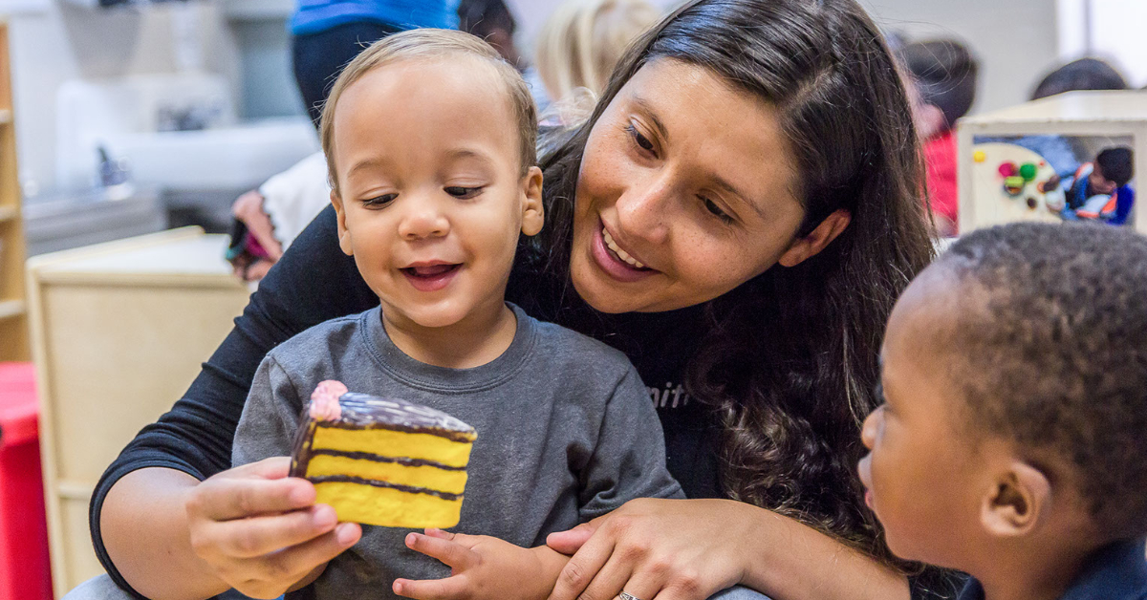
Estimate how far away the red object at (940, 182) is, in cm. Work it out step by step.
Edges: (940, 132), (942, 236)
True size ≈ 33.9 cm
Apparent size = √((942 − 940)² + (236 − 132)²) = 104 px
Focal length ≈ 1020 px
Distance = focal length × true size ÷ apparent size = 1020 × 33.9 ÷ 104 = 332.5 cm
